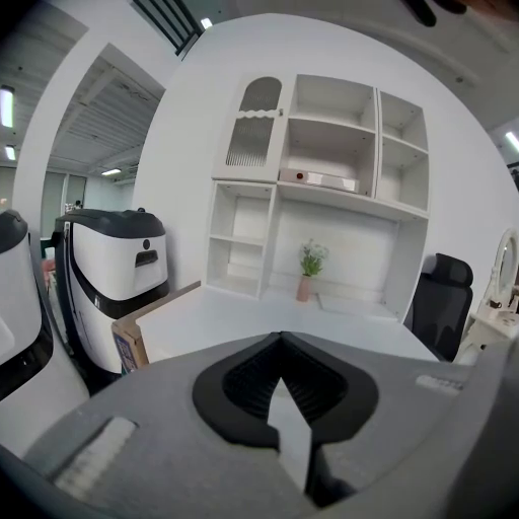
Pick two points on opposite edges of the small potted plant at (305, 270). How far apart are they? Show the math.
Physical size: about 25.9 cm
Edge pixels: (297, 292), (317, 244)
Size in the image = sqrt((317 - 297)^2 + (292 - 244)^2) = 52 px
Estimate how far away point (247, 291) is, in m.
0.723
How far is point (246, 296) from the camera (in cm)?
67.8
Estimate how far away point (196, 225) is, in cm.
93.2
